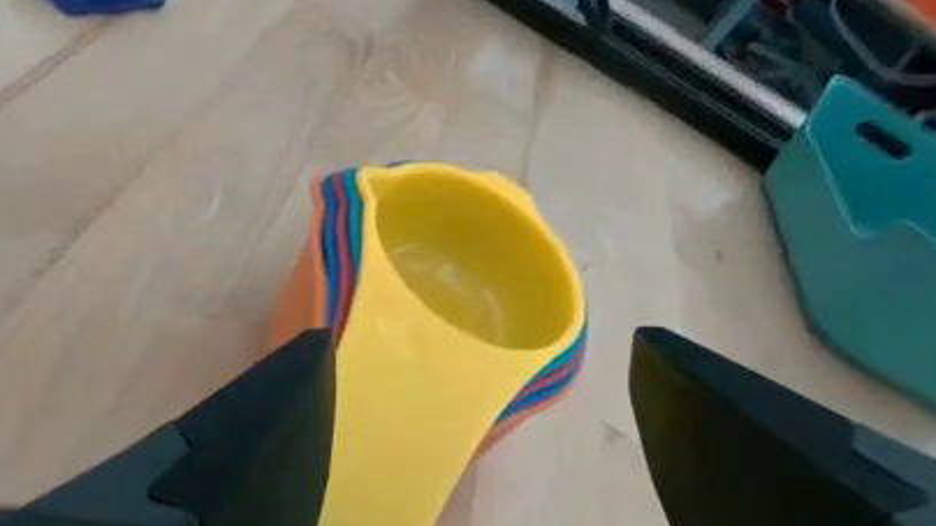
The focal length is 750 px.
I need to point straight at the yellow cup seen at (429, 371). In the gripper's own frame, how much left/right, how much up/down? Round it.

1 centimeter left and 3 centimeters down

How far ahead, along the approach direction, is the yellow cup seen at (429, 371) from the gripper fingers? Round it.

4 centimeters

